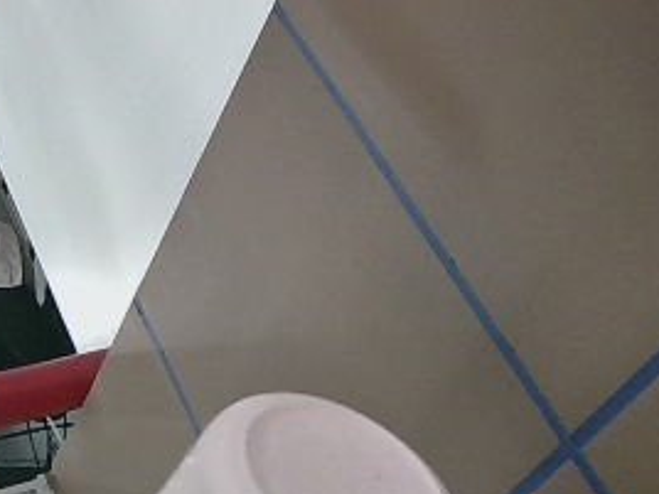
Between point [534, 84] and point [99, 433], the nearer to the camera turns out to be point [534, 84].
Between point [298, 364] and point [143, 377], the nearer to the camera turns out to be point [298, 364].
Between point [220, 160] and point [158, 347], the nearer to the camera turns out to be point [220, 160].
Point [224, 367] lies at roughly 1035 mm from the camera.
